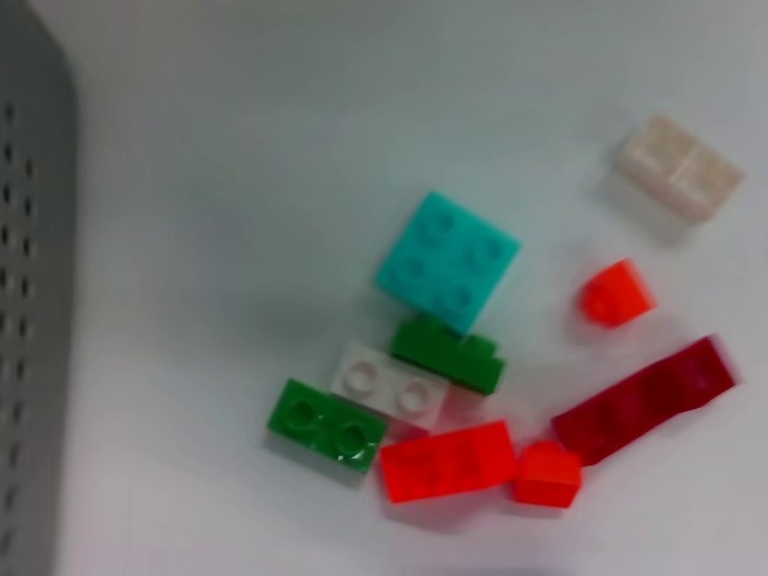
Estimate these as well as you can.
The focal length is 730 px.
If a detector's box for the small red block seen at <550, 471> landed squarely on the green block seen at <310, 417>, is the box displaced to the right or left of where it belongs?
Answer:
left
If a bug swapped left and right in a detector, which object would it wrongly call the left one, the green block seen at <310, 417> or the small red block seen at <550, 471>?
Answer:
the small red block
